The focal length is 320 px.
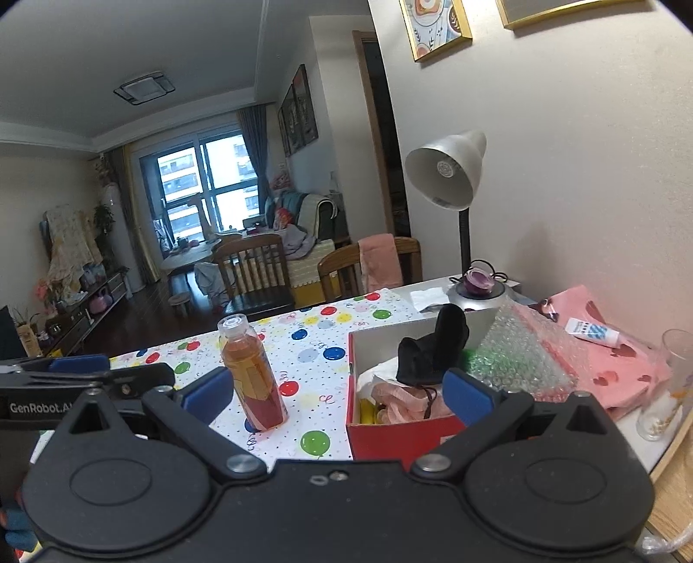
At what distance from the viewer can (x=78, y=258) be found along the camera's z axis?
291.5cm

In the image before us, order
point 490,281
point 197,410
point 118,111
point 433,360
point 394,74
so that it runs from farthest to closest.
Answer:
1. point 118,111
2. point 394,74
3. point 490,281
4. point 433,360
5. point 197,410

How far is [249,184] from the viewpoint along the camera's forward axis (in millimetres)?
4664

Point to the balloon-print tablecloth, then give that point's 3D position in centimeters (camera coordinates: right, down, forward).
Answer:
(320, 342), at (-4.4, 10.3, 68.3)

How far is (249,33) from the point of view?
2065 millimetres

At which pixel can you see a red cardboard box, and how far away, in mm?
(390,438), 306 mm

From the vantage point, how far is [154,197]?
429.1 cm

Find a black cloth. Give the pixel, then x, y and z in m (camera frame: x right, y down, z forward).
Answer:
(429, 355), at (0.112, 0.078, 0.395)

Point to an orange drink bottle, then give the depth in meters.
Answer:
[253, 377], 0.425 meters

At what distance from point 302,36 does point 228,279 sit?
1940 mm

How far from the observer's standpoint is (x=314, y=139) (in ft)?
8.172

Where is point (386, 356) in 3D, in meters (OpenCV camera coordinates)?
(0.073, 0.099, 0.505)

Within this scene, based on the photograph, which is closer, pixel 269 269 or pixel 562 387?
pixel 562 387

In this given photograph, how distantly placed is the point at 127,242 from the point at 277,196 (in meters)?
2.407

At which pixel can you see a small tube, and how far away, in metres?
[591, 331], 0.464 metres

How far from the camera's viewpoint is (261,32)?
179.3 centimetres

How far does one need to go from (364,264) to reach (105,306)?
351.4 cm

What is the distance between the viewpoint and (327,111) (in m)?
1.960

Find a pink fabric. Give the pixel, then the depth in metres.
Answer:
(403,403), 0.344 metres

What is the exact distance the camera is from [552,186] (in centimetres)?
57.0

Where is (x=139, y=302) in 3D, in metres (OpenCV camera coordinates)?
(-2.663, 0.111, 3.672)

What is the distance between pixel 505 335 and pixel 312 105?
8.144ft

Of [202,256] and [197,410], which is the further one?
[202,256]
